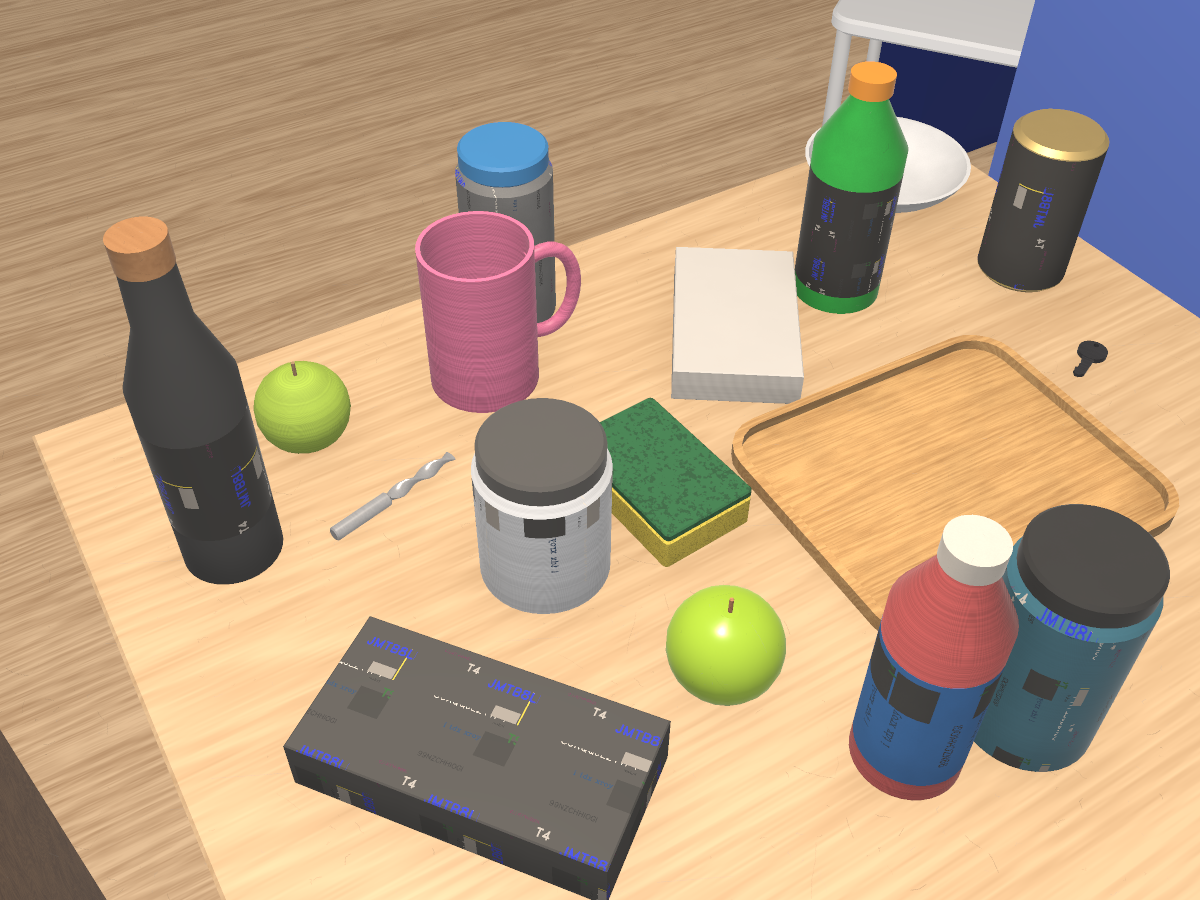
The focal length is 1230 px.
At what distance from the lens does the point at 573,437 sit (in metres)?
0.671

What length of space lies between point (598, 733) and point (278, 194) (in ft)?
7.178

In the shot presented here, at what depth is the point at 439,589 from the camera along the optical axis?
2.409 ft

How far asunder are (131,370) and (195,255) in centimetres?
192.2

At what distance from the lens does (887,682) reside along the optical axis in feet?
1.939

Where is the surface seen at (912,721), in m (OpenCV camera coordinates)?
(0.150, 0.130, 0.593)

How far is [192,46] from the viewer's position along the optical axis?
9.967ft

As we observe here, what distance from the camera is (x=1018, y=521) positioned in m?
0.772

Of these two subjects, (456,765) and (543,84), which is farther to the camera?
(543,84)

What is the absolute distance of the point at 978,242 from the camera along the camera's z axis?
983 millimetres

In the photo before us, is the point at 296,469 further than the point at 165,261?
Yes

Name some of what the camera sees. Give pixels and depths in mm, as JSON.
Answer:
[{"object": "tray", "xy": [935, 462], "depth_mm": 807}, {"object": "bottle", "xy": [936, 663], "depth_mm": 557}]

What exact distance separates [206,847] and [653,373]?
42.8cm

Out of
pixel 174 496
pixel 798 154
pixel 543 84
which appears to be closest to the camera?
pixel 174 496

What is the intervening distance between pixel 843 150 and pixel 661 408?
0.217m

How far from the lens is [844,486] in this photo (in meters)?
0.791

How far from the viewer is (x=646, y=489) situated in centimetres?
75.0

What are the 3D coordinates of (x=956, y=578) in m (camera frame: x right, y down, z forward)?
(0.156, 0.056, 0.539)
